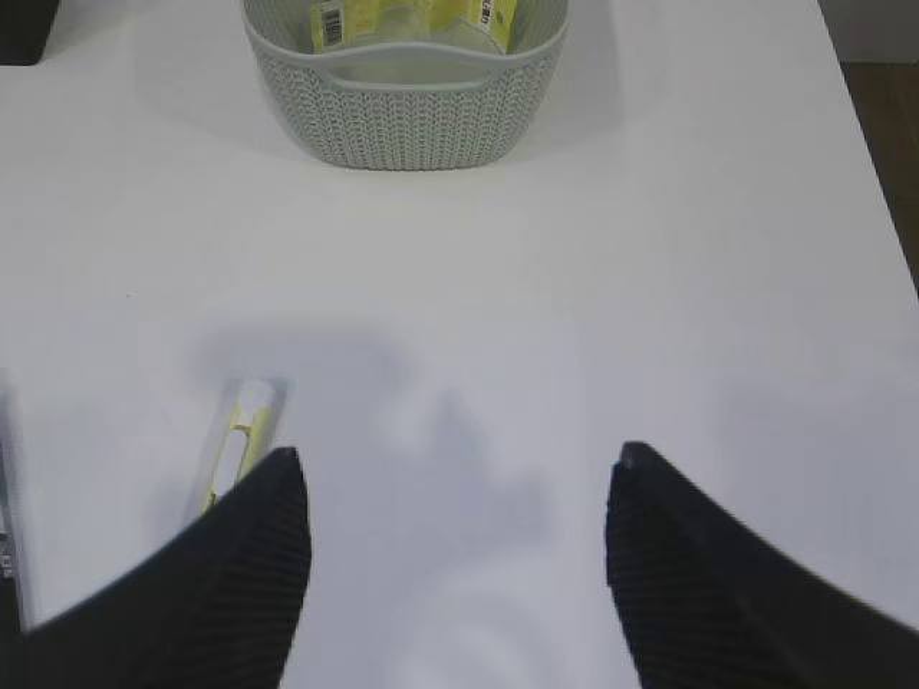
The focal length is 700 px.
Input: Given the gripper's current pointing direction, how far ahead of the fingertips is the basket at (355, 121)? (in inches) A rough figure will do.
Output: Approx. 10 inches.
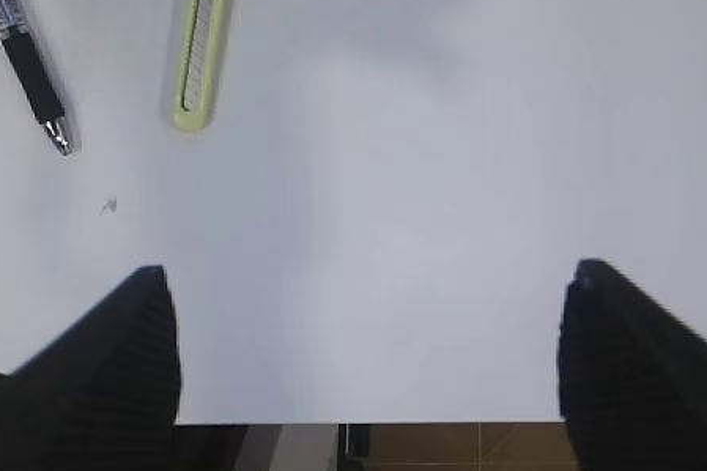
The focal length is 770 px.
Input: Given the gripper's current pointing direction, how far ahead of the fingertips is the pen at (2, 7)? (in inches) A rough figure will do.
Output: Approx. 9 inches.
